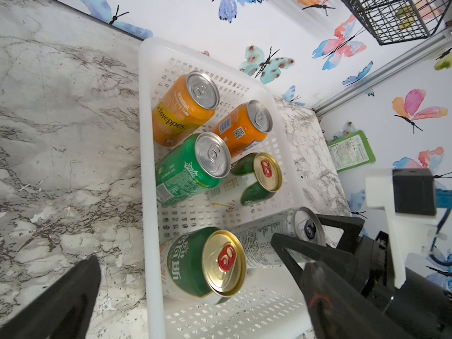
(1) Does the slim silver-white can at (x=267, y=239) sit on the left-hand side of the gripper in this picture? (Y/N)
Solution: N
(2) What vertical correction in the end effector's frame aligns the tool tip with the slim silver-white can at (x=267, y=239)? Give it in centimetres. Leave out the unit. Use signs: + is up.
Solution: -10.9
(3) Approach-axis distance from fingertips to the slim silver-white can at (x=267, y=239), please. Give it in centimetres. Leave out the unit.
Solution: 11.4
